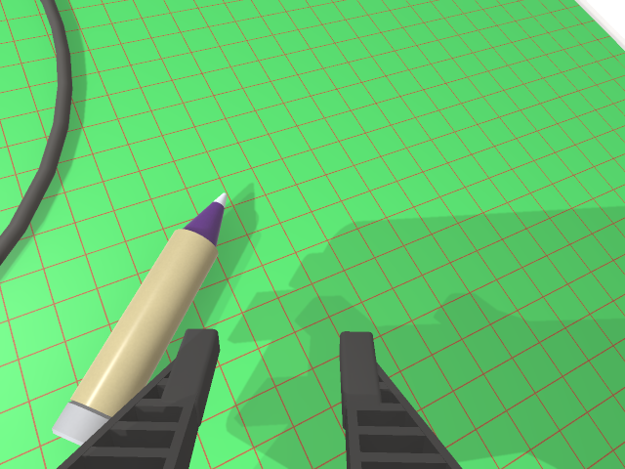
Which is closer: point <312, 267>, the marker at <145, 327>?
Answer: The marker at <145, 327>
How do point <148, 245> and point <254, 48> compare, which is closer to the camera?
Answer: Point <148, 245>
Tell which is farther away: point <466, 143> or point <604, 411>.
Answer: Point <466, 143>
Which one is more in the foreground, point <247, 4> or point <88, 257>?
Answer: Point <88, 257>
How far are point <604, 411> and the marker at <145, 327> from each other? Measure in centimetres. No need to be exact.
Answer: Around 17 cm
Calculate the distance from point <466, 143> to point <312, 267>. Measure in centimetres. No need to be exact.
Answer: Around 11 cm
